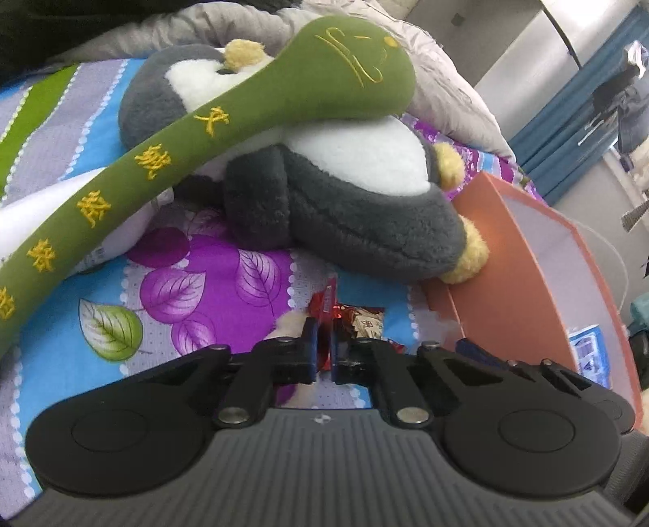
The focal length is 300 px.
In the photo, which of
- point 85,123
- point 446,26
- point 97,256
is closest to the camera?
point 97,256

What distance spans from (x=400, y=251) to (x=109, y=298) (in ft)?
0.623

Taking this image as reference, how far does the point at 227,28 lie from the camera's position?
278mm

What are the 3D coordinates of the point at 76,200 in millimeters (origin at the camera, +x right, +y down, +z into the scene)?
(-118, -26, 108)

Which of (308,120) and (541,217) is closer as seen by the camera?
(308,120)

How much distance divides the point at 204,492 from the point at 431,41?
1.331m

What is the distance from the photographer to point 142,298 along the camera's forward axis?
16.6 centimetres

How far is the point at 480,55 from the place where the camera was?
1374 mm

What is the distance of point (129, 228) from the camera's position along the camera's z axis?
15.7 cm

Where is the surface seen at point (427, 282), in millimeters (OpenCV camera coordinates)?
(102, 26, 288)

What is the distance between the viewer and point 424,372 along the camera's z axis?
83 mm

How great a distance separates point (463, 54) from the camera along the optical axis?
1.468m

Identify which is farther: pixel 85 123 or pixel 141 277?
pixel 85 123

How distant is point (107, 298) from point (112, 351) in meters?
0.034

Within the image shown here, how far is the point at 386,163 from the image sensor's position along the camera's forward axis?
199 mm

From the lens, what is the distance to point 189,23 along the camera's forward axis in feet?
0.847

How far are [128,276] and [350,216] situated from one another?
5.88 inches

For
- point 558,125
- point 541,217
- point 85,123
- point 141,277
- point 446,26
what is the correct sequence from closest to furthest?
point 141,277 → point 85,123 → point 541,217 → point 446,26 → point 558,125

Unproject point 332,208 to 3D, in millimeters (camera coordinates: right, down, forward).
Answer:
(5, -30, 190)

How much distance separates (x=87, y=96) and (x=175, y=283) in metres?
0.237

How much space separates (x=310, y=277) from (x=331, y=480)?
0.641 feet

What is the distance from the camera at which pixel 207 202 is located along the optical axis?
0.667 ft

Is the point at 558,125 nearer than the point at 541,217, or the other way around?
the point at 541,217
